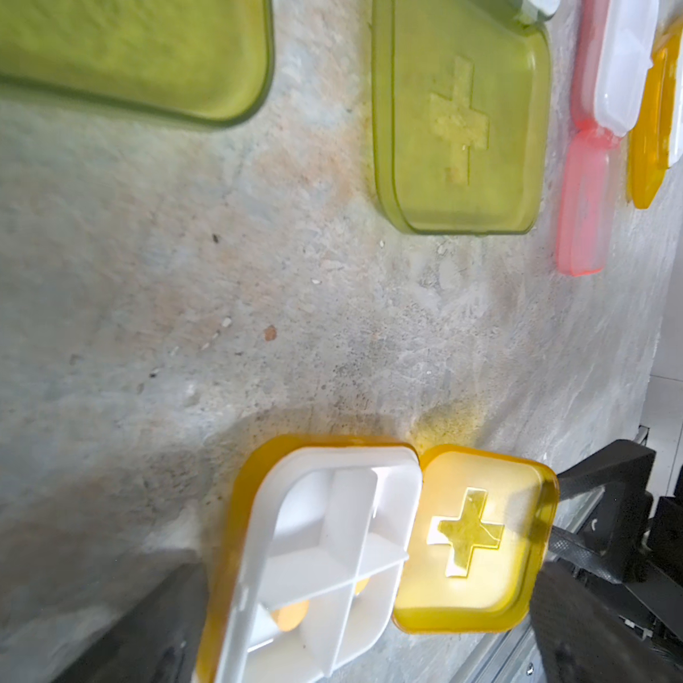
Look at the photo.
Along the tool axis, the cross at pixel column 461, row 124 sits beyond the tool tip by 8.3 centimeters.
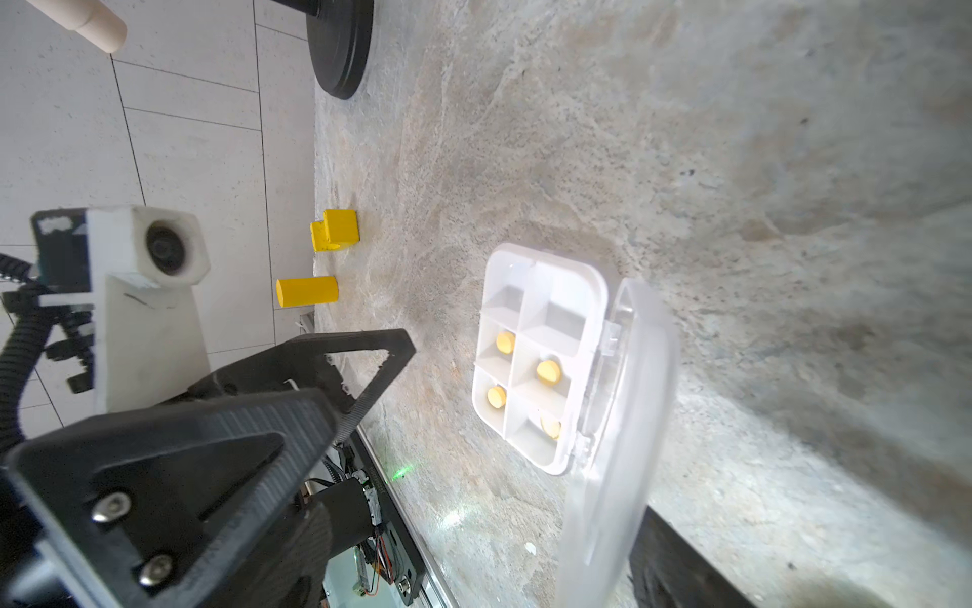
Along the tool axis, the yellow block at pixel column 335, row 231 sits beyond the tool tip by 27.1 centimeters.
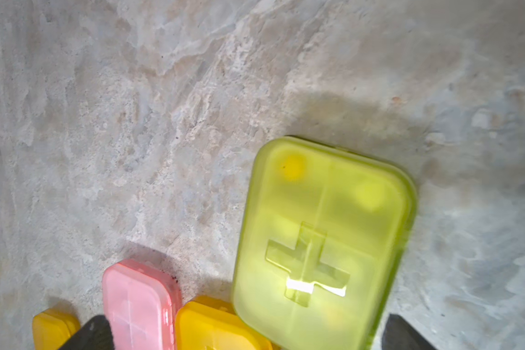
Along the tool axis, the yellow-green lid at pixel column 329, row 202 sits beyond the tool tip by 5.3 centimeters.
